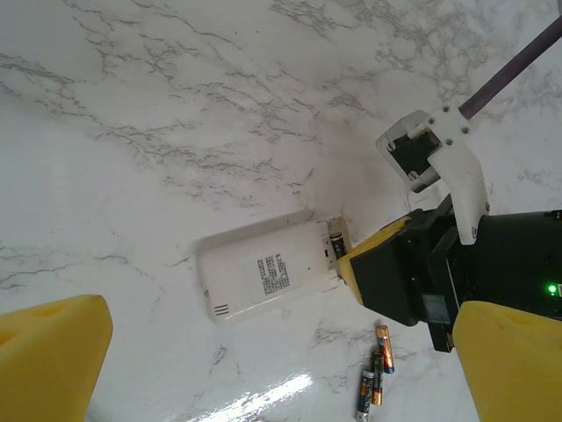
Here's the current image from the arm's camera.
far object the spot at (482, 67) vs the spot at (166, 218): spot at (482, 67)
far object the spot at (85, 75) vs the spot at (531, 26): spot at (531, 26)
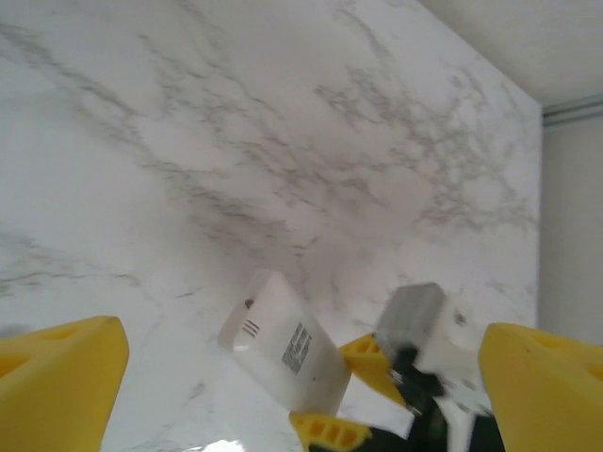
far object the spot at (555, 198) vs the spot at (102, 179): spot at (555, 198)
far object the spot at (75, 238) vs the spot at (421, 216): spot at (421, 216)
